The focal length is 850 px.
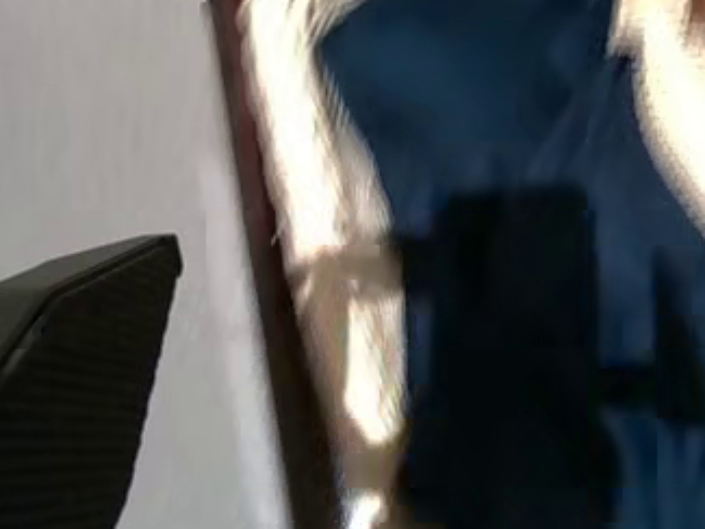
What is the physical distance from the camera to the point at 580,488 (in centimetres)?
27.2

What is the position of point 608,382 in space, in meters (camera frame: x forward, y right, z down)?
(0.277, 0.084, 0.039)

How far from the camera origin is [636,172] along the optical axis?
0.937 feet

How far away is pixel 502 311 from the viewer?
0.28 meters

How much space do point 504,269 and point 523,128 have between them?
0.161 feet

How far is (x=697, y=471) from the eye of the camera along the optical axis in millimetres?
272

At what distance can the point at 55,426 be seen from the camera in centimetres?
9.2

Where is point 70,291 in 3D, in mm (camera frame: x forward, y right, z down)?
(95, -30, 3)

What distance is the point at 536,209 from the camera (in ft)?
0.93

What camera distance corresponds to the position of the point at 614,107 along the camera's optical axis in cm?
28.6

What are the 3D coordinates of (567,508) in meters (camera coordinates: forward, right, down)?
(0.271, 0.068, 0.077)

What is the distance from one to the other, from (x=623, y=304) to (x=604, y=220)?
29 mm

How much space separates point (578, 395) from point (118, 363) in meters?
0.20

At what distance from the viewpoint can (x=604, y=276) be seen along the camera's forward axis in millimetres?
281

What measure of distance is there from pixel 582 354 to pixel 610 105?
87mm

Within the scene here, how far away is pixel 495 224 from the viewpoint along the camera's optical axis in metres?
0.28
